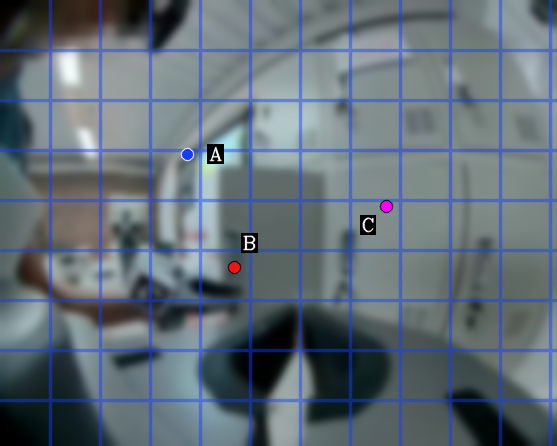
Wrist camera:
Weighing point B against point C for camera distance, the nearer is point C.
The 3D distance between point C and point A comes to 3.85 meters.
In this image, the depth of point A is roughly 3.07 meters.
